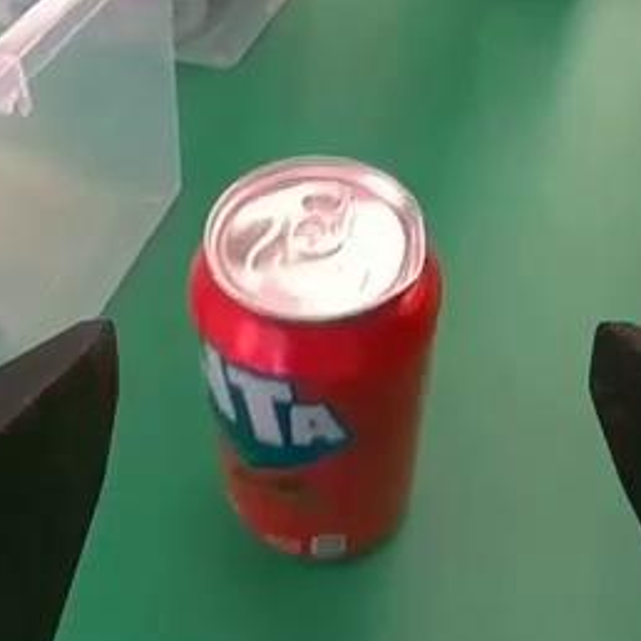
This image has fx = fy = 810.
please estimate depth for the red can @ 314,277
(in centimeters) From where the picture was taken, the red can @ 314,277 is about 18.4 cm away.
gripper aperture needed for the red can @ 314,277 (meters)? The true width of the red can @ 314,277 is 0.055 m.
